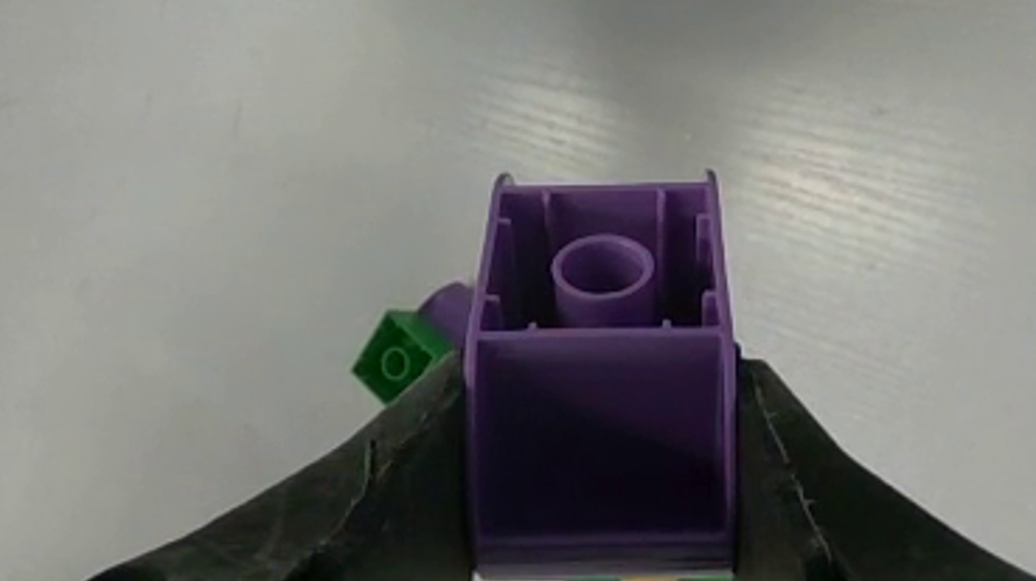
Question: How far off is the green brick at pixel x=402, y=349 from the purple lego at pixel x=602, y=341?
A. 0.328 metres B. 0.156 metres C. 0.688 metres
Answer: A.

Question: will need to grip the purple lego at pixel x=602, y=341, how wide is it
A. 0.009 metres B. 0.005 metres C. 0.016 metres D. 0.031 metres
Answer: D.

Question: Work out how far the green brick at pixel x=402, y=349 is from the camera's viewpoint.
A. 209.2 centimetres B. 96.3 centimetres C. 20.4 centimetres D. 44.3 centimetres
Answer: D.

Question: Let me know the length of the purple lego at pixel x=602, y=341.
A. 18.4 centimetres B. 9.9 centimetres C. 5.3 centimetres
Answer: C.

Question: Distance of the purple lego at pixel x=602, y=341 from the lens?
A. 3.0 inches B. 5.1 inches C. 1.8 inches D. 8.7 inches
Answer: B.

